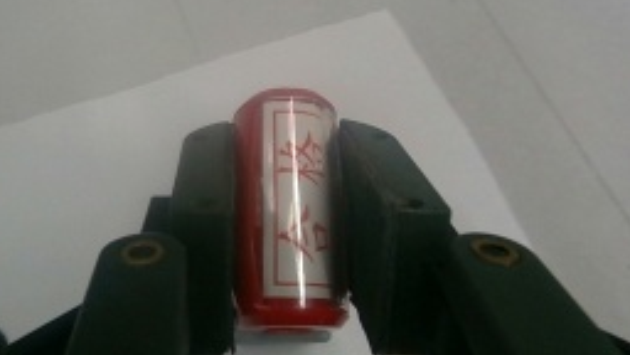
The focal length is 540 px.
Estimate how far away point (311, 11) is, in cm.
17.0
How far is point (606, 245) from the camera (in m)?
0.139
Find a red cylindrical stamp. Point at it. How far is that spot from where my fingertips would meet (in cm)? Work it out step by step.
Where the fingertips would meet: pixel (280, 168), depth ~ 11.2 cm
Red cylindrical stamp: pixel (291, 292), depth ~ 8.6 cm
Ahead = object depth - fingertip depth = 8.6 - 11.2 = -2.6 cm
Right of the fingertips ~ 0.0 cm
Down from the fingertips ~ 1.8 cm
Straight-line distance = sqrt(ahead**2 + right**2 + down**2) = sqrt((-2.6)**2 + 0.0**2 + 1.8**2) = 3.2 cm
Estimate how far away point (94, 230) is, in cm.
14.0
